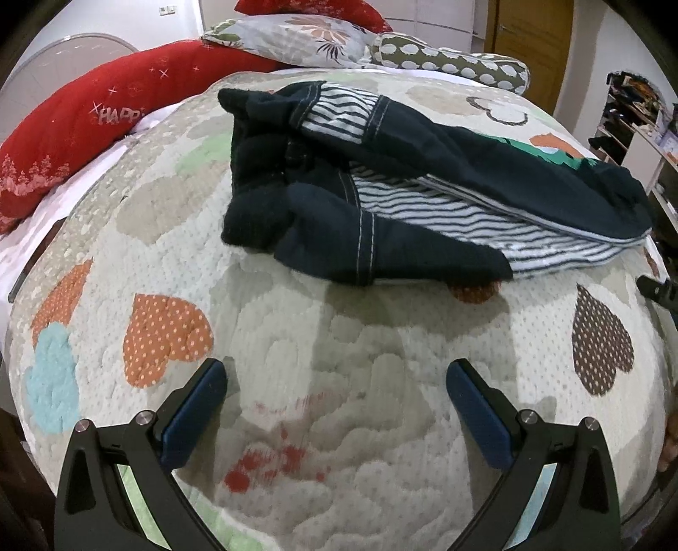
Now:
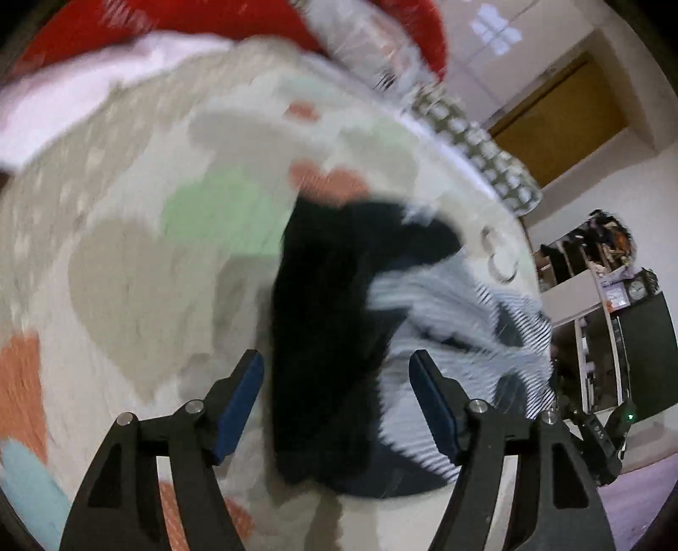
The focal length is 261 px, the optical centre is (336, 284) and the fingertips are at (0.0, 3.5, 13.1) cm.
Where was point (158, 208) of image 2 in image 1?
[172, 168]
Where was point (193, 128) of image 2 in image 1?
[190, 133]
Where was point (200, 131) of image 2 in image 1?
[195, 132]
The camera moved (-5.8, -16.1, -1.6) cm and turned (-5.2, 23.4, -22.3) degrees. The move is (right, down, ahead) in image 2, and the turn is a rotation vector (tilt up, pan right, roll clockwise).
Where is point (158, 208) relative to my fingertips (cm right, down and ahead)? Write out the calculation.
Match in image 1: (172, 168)
Lens distortion: too large to triangulate
Depth by eye ≈ 14.7 cm
Right of the camera ≈ -12.5 cm
Down from the camera ≈ -5.4 cm
From the fingertips = (right, down, depth) - fingertips = (-12.5, -5.4, 14.7) - (0.0, 3.5, 13.1) = (-12.5, -8.9, 1.6) cm
Between the fingers? no
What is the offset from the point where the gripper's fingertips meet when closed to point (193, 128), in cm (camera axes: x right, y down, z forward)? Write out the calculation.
Match in image 1: (190, 133)
Lens distortion: too large to triangulate
Depth by eye ≈ 18.4 cm
Right of the camera ≈ -13.4 cm
Down from the camera ≈ -14.6 cm
From the fingertips = (right, down, depth) - fingertips = (-13.4, -14.6, 18.4) - (0.0, 3.5, 13.1) = (-13.4, -18.1, 5.3) cm
Between the fingers? no
